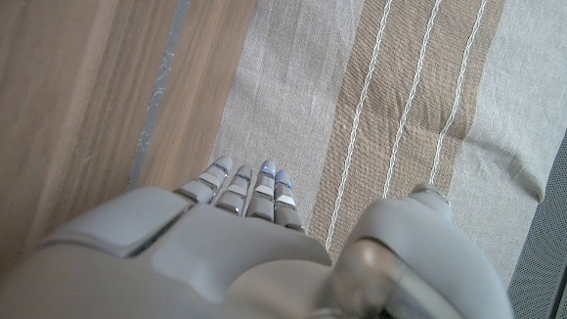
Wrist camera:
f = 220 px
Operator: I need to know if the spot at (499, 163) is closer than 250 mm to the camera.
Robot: No
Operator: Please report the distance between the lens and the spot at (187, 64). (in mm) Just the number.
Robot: 265
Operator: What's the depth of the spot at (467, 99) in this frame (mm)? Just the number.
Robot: 498
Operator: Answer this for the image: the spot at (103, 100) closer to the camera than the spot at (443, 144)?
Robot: Yes
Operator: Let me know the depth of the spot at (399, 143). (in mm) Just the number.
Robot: 506
